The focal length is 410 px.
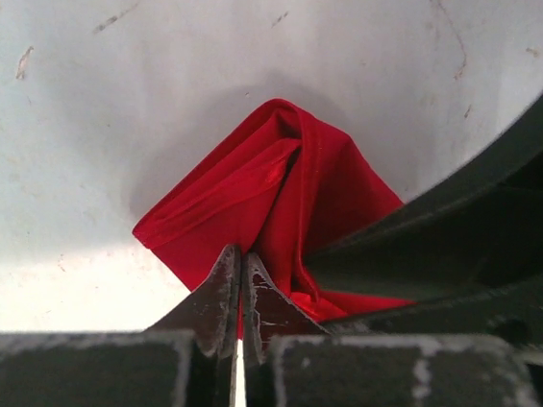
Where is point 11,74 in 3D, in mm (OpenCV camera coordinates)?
(-86, -43, 131)

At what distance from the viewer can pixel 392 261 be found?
0.493 ft

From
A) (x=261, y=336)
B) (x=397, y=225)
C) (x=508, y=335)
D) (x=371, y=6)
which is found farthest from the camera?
(x=371, y=6)

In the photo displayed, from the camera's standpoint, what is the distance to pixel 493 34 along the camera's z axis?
0.178 metres

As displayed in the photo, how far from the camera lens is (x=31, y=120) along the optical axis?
13.7 cm

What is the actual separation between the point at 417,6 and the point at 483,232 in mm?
92

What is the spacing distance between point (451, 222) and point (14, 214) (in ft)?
0.493

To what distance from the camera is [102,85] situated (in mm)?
141

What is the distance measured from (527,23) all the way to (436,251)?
11.3 centimetres

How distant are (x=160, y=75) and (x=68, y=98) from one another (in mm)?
33

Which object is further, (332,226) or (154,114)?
(332,226)

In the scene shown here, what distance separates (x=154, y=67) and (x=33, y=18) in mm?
40

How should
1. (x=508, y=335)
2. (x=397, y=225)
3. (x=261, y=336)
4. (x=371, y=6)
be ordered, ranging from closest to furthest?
(x=261, y=336), (x=508, y=335), (x=397, y=225), (x=371, y=6)

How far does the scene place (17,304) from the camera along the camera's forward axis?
154mm

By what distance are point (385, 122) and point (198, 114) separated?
7.8 cm

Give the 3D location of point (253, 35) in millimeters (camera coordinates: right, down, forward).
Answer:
(-7, -61, 151)

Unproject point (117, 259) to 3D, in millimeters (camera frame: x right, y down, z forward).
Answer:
(-61, 22, 160)

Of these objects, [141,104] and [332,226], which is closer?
[141,104]

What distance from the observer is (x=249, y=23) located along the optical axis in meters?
0.149

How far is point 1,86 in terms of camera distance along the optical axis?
0.432ft

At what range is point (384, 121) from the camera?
0.577 feet

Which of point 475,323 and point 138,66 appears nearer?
point 475,323

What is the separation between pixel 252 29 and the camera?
0.491ft
